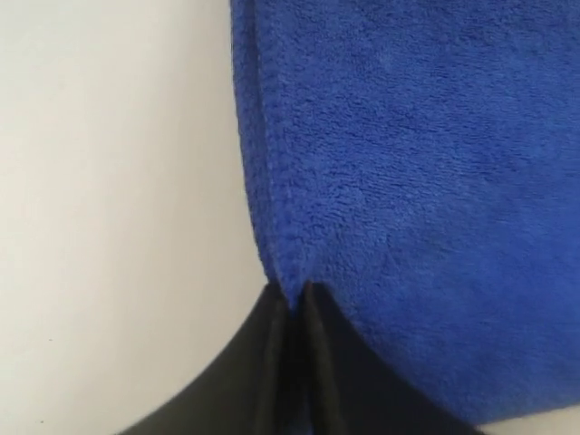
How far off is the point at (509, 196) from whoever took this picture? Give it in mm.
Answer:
143 millimetres
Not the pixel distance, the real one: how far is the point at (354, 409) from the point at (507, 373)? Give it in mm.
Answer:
97 millimetres
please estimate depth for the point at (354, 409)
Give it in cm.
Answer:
6.5 centimetres
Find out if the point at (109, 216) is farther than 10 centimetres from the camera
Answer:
yes
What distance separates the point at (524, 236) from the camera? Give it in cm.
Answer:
14.2 centimetres
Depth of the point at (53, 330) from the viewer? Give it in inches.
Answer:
5.9 inches
